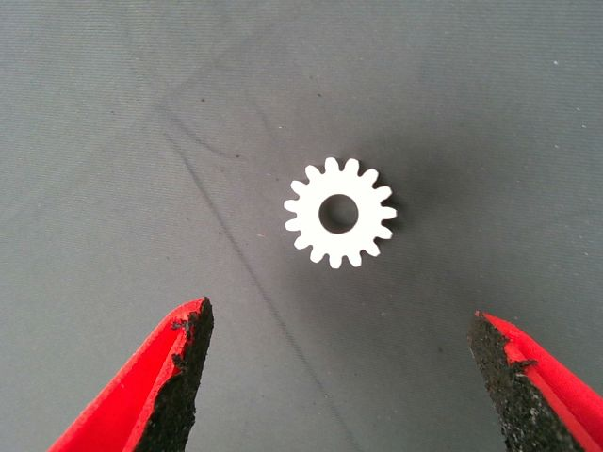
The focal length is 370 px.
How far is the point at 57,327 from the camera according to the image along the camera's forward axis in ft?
0.64

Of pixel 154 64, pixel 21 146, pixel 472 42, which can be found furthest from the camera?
pixel 21 146

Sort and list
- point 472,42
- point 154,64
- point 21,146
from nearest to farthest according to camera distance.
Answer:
1. point 472,42
2. point 154,64
3. point 21,146

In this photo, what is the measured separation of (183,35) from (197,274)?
0.11m

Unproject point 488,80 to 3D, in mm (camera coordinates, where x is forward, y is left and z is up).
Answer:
(137, -68, 56)

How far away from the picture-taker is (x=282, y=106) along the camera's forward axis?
0.502ft

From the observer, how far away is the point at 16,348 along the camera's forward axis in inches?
8.00

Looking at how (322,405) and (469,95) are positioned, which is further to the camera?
(322,405)

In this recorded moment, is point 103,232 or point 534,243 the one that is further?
point 103,232

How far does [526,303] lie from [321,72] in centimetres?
12.5

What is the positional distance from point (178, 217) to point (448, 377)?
0.14 m

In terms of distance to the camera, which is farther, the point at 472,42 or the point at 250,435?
the point at 250,435

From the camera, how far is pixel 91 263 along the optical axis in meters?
0.18

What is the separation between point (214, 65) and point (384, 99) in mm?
73

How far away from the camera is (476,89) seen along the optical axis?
138 mm

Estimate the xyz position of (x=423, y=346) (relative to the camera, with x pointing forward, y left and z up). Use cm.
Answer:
(16.0, -5.1, -5.1)

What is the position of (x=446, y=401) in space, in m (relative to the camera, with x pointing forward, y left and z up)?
(0.161, -0.061, -0.076)

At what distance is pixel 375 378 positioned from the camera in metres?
0.17

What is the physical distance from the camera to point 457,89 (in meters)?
0.14

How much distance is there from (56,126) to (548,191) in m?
0.22

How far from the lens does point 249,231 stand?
0.17 metres

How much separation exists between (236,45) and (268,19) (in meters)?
0.02

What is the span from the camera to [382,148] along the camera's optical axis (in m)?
0.15
